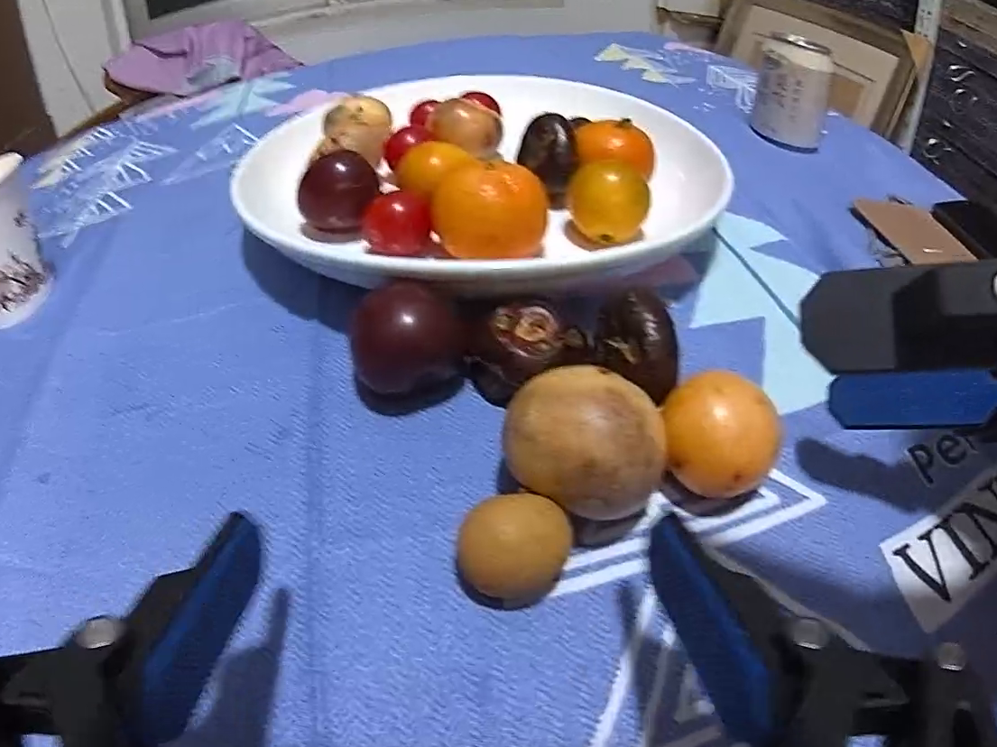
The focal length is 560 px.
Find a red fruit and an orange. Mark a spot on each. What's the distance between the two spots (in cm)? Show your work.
Red fruit: at (398, 221), depth: about 21.9 cm
Orange: at (488, 209), depth: about 20.1 cm
Gap across the image: about 3.5 cm
Depth gap = 21.9 - 20.1 = 1.8 cm
Total distance = sqrt(gap across the image^2 + depth gap^2) = sqrt(3.5^2 + 1.8^2) = 3.9 cm
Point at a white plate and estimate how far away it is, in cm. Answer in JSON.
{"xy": [688, 180], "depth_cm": 26.5}
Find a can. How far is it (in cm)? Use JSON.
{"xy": [794, 83], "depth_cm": 32.2}
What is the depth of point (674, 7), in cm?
124.4
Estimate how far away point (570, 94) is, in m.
0.34
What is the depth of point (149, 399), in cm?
19.6
